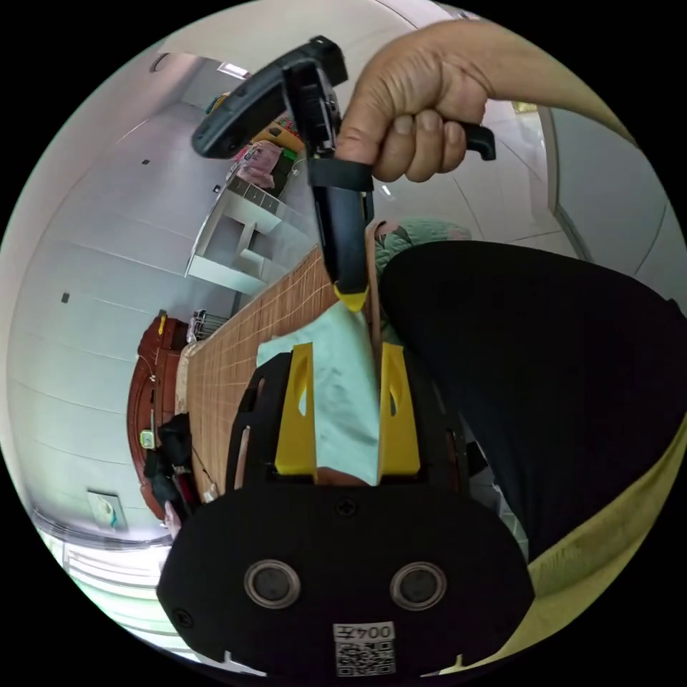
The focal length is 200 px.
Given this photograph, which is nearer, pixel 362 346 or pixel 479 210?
pixel 362 346

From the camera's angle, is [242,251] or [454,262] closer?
[454,262]

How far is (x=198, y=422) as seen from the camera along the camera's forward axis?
4.447 feet

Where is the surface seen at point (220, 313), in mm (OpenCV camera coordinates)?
(-2078, -609, 2930)

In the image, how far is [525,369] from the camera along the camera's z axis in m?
0.145

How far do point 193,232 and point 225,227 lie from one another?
605 millimetres

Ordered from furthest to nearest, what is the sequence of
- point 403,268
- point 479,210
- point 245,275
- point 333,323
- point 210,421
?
point 245,275 > point 210,421 > point 479,210 > point 333,323 > point 403,268

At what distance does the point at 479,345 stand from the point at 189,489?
257.2 centimetres

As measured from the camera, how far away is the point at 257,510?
0.141 ft

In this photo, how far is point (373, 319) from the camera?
0.919 feet

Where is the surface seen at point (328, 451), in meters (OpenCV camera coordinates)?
(-0.029, 0.163, 0.302)

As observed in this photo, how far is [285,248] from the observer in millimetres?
2460

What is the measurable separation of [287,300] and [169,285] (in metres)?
3.283

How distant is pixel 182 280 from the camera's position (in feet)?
8.164

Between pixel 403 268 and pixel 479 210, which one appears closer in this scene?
pixel 403 268

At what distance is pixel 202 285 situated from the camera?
8.993 ft

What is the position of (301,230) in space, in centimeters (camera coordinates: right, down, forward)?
(-57.0, -154.3, 229.1)

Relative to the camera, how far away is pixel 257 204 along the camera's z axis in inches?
96.42

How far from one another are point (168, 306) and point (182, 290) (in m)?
0.348

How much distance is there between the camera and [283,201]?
302.4cm

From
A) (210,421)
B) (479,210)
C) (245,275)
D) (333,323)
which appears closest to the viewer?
(333,323)

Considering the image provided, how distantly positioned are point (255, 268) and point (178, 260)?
5.006ft
